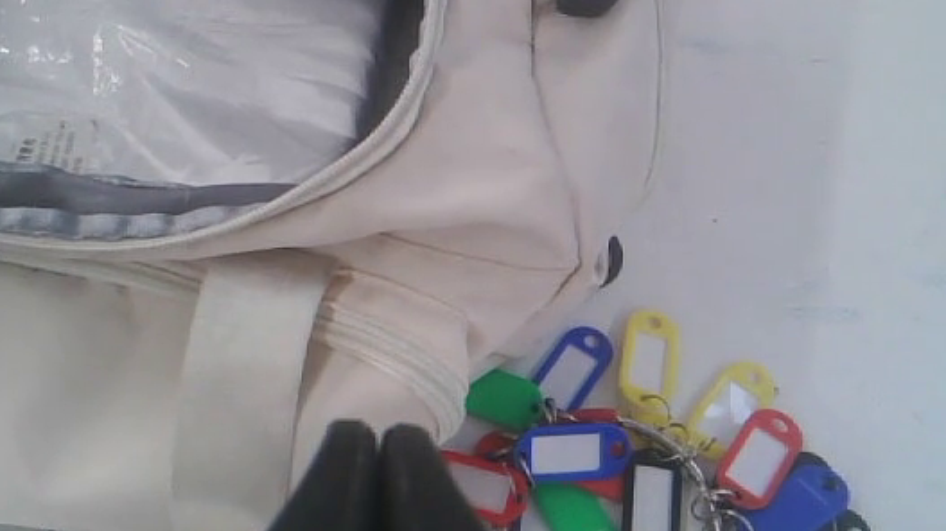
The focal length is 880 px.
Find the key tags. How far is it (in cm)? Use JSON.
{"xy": [650, 510], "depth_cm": 34.4}
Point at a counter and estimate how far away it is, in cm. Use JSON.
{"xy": [830, 133], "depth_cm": 43.1}
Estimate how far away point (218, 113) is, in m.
0.364
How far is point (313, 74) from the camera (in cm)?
37.3
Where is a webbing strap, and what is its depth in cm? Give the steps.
Pixel: (246, 384)
Endpoints: (175, 414), (293, 436)
Apparent span = sqrt((293 - 175)^2 + (436 - 414)^2) = 120 px
Real span ≈ 3.7 cm
Depth = focal length * real span / apparent span = 880 * 3.7 / 120 = 27.1 cm
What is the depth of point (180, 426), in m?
0.271
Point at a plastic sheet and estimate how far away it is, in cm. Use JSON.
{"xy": [112, 61], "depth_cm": 37.7}
